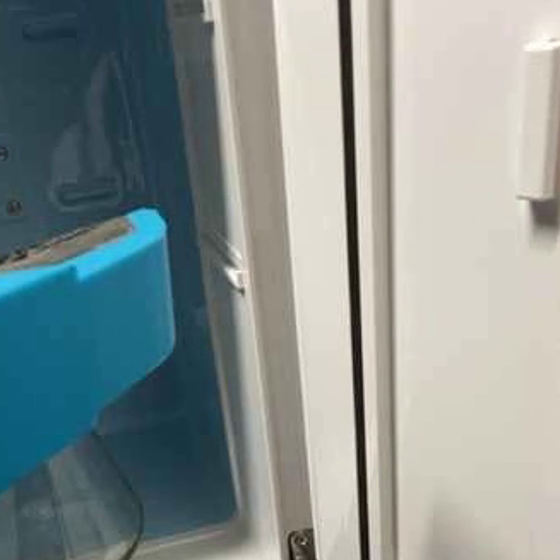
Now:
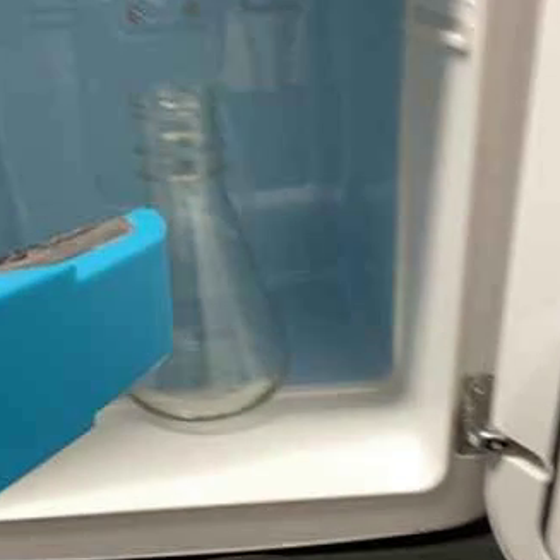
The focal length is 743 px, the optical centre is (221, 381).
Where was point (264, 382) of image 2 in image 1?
[123, 544]
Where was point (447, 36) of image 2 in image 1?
[230, 274]
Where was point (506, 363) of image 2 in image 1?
[317, 523]
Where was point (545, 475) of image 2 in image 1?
out of view
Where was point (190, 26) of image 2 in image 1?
[14, 222]
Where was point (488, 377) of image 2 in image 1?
[308, 531]
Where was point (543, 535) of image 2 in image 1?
out of view
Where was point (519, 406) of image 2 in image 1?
[334, 558]
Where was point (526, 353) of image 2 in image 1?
[330, 517]
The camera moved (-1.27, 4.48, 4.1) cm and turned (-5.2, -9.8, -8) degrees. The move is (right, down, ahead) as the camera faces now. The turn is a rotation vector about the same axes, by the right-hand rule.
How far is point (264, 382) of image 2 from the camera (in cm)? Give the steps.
In image 1: (123, 544)
Lens distortion: small
Without the rotation = (123, 544) rotated by (5.2, 9.8, 8) degrees = (234, 467)
Shift in y = 467 - 382 = 85 px
Pixels from centre = 467 - 381 = 86 px
Depth = (focal length * move down - pixels from centre * move ahead) / shift = (743 * 4.48 - 86 * 4.1) / 85 = (3328.64 - 352.6) / 85 = 2976.04 / 85 = 35.0 cm
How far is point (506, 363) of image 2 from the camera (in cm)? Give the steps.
In image 1: (317, 523)
Lens distortion: small
Without the rotation = (317, 523) rotated by (5.2, 9.8, 8) degrees = (431, 479)
Shift in y = 479 - 363 = 116 px
Pixels from centre = 479 - 381 = 98 px
Depth = (focal length * move down - pixels from centre * move ahead) / shift = (743 * 4.48 - 98 * 4.1) / 116 = (3328.64 - 401.8) / 116 = 2926.84 / 116 = 25.2 cm
